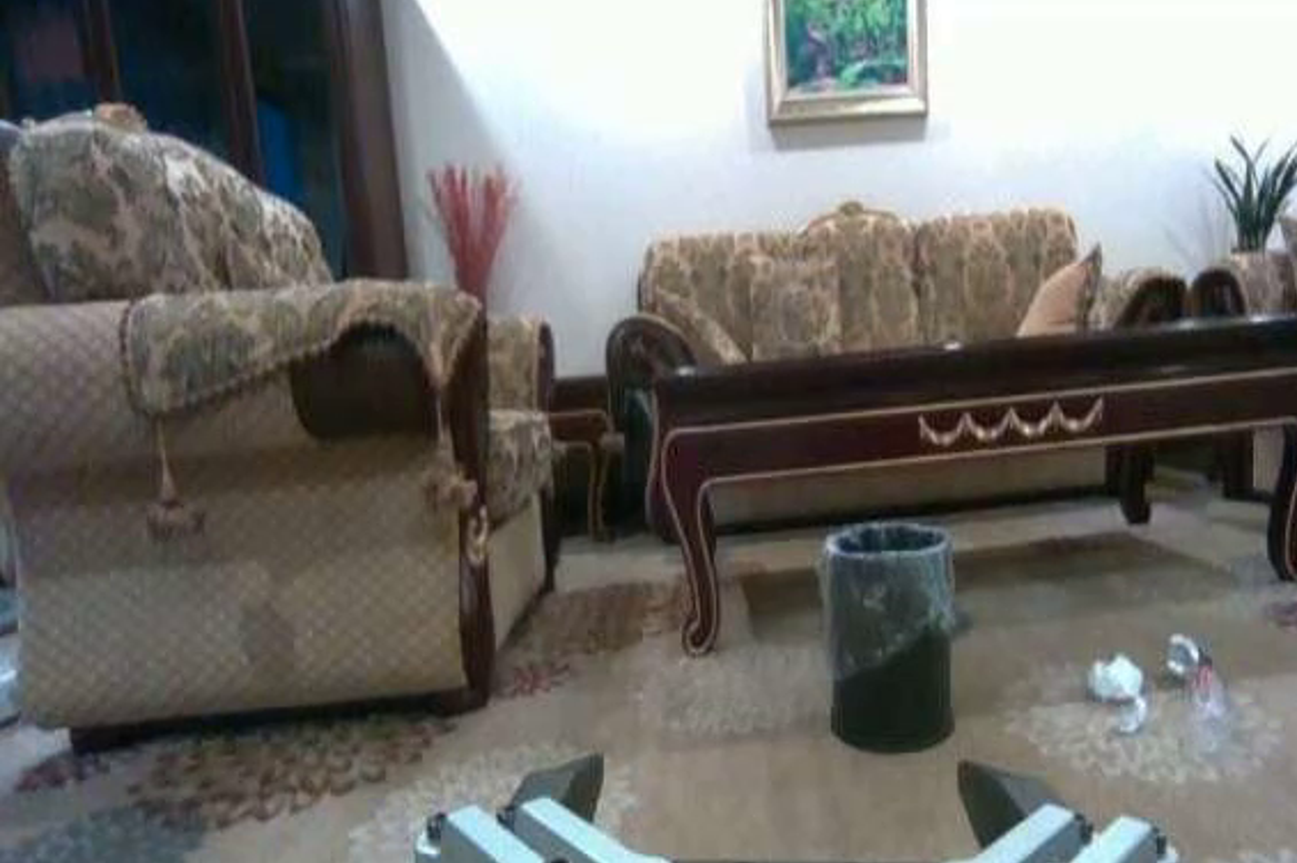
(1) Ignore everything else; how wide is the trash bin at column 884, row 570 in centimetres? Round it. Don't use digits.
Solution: Twenty centimetres.
